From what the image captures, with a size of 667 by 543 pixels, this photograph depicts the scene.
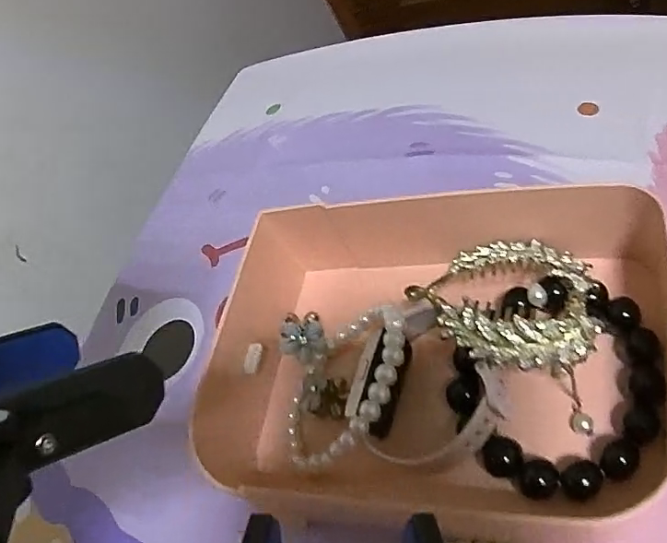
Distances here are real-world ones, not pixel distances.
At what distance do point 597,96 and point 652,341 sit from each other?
17.0cm

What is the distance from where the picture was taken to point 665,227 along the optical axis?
17.1 centimetres

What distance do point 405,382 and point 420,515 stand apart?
12.2 cm

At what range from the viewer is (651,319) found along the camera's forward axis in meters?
0.190

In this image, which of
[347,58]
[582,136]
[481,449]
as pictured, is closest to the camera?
[481,449]

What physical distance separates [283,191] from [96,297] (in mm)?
646

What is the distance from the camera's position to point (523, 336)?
182mm

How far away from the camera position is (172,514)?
0.786 feet

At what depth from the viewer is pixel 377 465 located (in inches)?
8.25

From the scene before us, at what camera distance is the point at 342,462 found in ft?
0.708

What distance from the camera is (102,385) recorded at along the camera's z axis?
117mm

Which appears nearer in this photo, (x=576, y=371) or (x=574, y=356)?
(x=574, y=356)

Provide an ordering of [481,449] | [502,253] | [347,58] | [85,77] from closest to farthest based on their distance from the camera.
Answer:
[481,449] < [502,253] < [347,58] < [85,77]

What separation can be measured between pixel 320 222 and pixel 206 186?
0.535 ft

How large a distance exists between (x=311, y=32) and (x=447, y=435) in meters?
1.408

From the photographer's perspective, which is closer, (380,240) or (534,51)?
(380,240)

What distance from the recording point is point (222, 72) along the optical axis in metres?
1.141

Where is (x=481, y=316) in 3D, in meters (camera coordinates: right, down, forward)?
(0.052, 0.015, 0.192)

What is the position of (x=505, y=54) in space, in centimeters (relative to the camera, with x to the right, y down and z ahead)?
(11.1, -14.7, 34.3)

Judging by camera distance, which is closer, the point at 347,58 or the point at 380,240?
the point at 380,240

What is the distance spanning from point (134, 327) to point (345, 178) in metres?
0.157

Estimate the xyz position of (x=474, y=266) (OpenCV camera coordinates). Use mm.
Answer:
(56, -3, 220)

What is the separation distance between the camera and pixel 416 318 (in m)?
0.223
